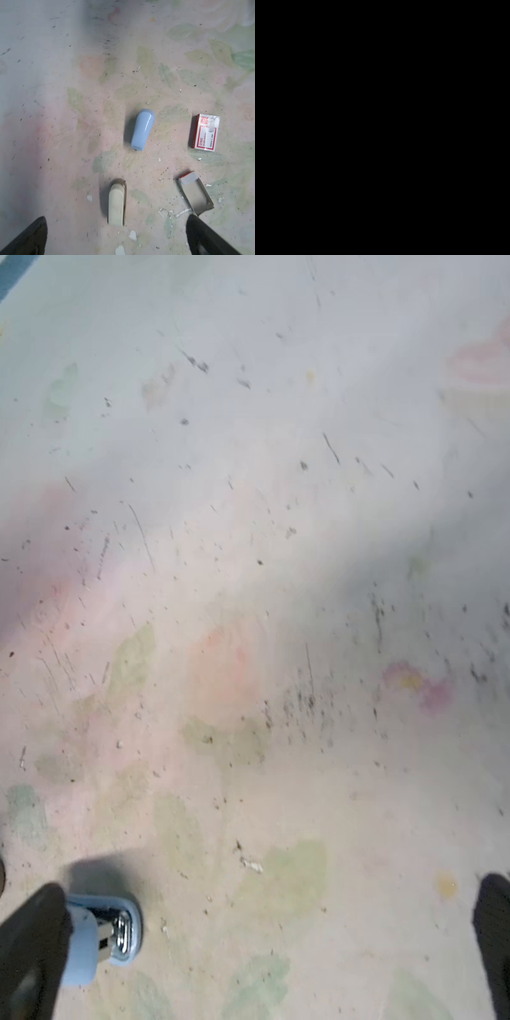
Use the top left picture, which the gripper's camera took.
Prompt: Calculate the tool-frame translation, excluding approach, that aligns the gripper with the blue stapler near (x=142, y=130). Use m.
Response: I'd say 0.043 m right and 0.002 m up.

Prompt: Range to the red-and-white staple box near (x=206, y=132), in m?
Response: Somewhere near 0.220 m.

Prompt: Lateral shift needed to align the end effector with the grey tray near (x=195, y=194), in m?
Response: 0.130 m right, more or less.

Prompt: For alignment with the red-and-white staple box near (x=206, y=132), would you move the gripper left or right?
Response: Right!

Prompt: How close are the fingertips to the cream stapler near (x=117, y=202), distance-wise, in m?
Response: It's 0.123 m.

